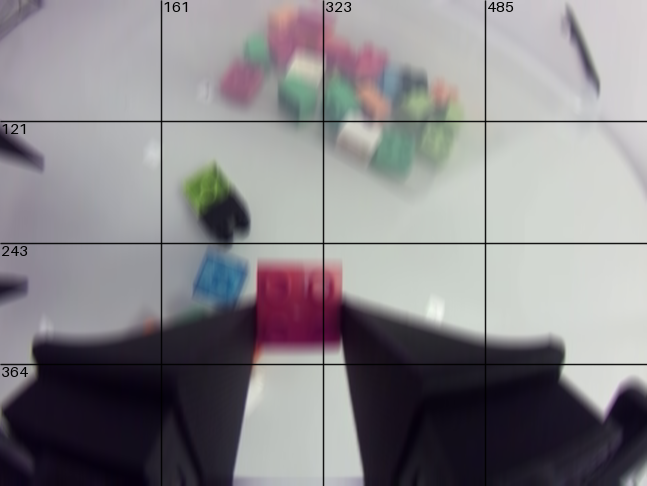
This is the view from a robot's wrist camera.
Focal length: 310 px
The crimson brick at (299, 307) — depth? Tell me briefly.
Approximately 110 millimetres.
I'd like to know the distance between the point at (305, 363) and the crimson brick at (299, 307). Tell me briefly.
Just about 125 millimetres.
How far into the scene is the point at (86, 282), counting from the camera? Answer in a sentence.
Its depth is about 204 millimetres.
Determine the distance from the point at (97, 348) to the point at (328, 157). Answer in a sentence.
They're about 240 millimetres apart.
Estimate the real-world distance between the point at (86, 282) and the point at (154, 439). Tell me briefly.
245 millimetres
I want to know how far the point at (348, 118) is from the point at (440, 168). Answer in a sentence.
I'd say 73 millimetres.
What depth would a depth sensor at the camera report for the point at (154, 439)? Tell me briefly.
About 33 millimetres.
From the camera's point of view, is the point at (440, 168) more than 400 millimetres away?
no
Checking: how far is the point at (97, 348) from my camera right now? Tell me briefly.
Roughly 46 millimetres.
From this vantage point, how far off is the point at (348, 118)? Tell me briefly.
Looks like 204 millimetres.
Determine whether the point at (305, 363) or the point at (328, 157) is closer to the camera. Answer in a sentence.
The point at (305, 363) is in front.
